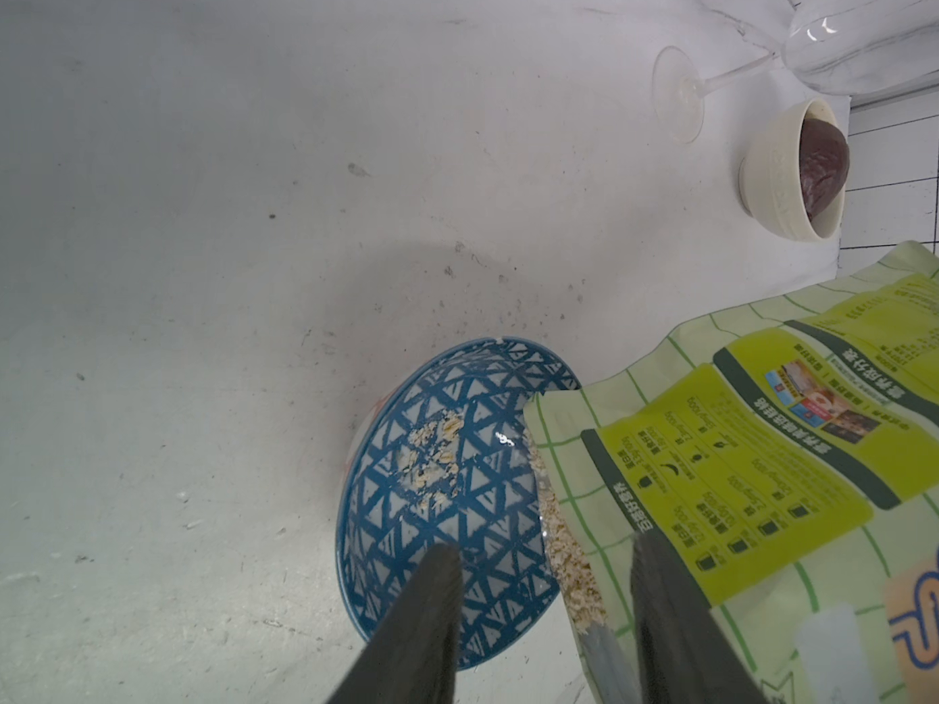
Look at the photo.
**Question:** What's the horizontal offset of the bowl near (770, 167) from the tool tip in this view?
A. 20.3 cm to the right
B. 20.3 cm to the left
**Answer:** A

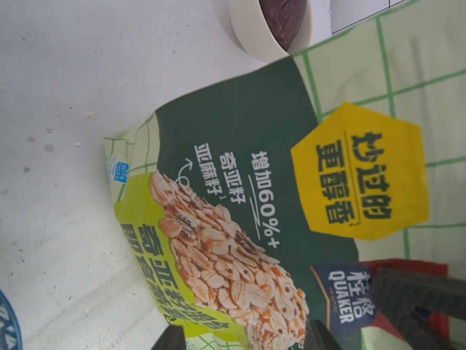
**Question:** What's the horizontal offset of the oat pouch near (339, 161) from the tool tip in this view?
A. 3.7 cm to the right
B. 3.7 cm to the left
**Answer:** A

